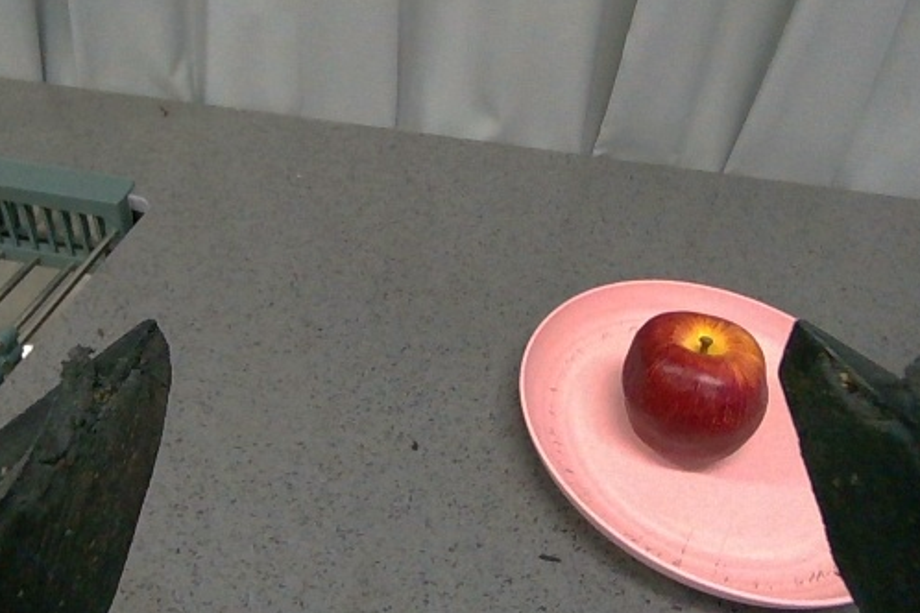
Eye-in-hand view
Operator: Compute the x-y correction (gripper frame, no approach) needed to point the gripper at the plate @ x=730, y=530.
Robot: 16.7 centimeters right / 27.7 centimeters down
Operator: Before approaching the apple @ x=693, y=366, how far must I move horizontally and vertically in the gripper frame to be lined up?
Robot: 14.6 centimeters right / 20.0 centimeters down
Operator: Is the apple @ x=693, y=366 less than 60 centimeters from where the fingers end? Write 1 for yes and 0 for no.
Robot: 1
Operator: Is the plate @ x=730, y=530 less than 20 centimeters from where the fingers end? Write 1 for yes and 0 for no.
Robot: 0
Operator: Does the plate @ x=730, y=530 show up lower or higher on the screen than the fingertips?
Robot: lower
